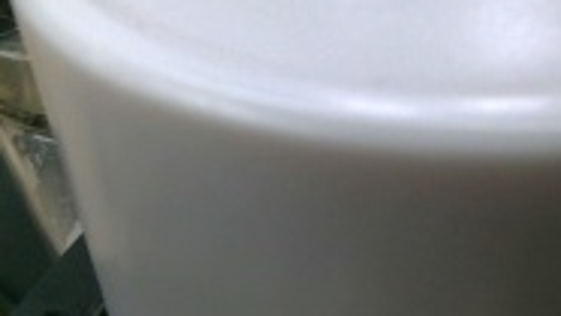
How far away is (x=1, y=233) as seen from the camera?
20.2cm

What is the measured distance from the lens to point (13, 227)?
0.670ft

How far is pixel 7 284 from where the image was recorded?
0.616 feet

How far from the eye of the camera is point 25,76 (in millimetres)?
113
